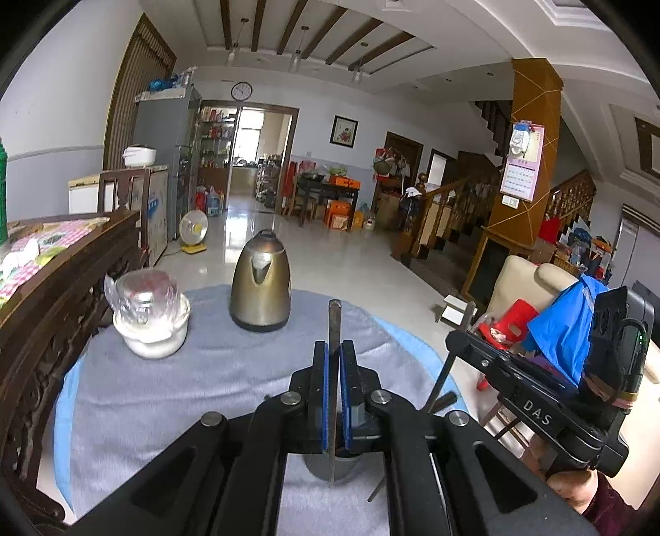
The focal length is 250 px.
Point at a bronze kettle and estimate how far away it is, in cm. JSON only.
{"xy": [260, 283], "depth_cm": 53.9}
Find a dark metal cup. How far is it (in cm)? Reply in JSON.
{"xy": [319, 465], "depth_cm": 27.8}
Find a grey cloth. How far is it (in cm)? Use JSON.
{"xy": [206, 370], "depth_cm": 44.0}
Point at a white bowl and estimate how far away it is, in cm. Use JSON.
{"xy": [152, 330], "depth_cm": 37.7}
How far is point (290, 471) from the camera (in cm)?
29.9
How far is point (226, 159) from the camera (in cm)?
377.6
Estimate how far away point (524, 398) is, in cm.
9.2
